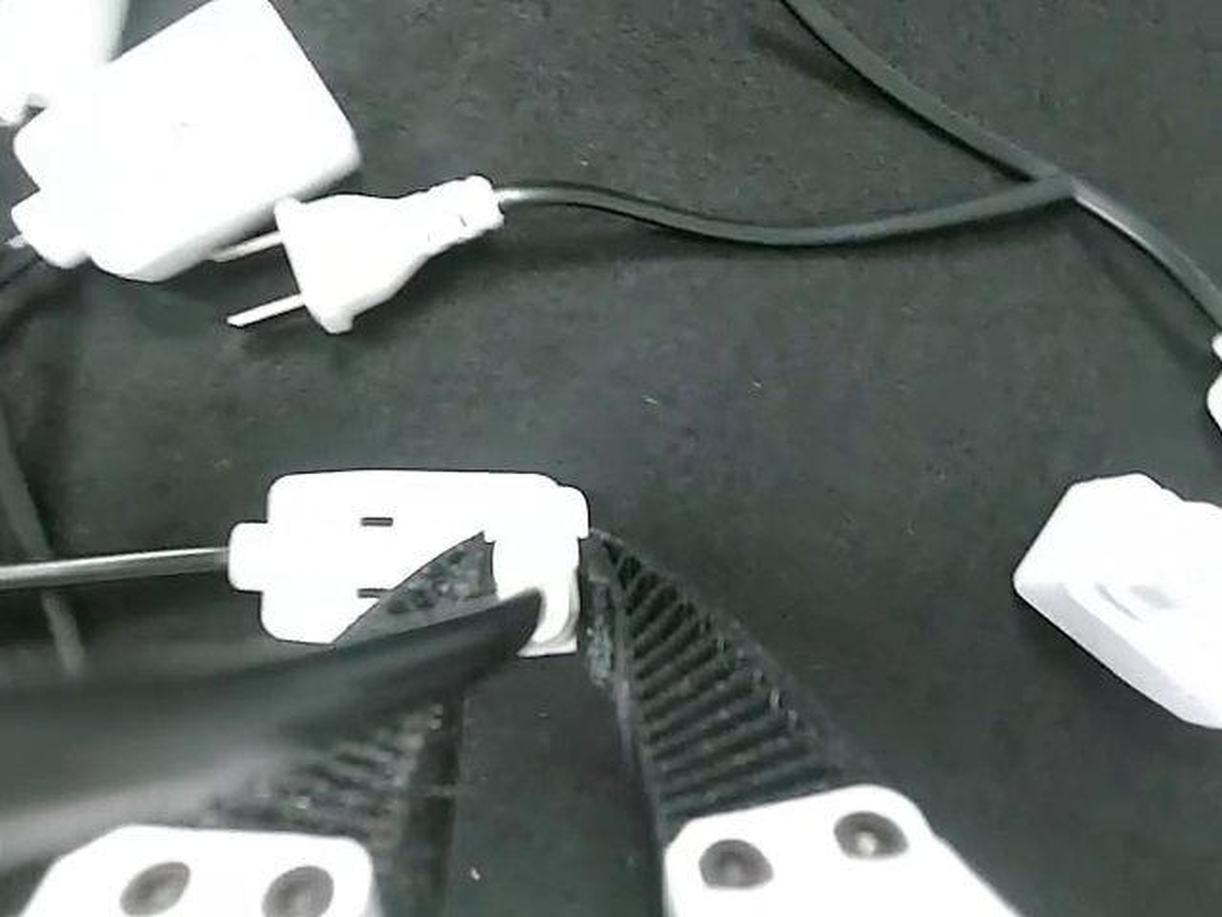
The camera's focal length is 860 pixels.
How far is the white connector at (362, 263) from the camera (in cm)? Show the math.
Real size ~ 2.0 cm
Endpoints: (353, 196), (368, 308)
Size in pixels = sqrt((368 - 353)**2 + (308 - 196)**2) = 113 px
Depth = focal length * real size / size in pixels = 860 * 2.0 / 113 = 15.2 cm
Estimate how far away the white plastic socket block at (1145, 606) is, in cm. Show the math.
Real size ~ 3.7 cm
Endpoints: (1106, 666), (1211, 507)
Size in pixels = sqrt((1211 - 1106)**2 + (666 - 507)**2) = 191 px
Depth = focal length * real size / size in pixels = 860 * 3.7 / 191 = 16.7 cm
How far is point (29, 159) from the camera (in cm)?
14.3
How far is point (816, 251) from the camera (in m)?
0.182
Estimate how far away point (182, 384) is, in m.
0.160
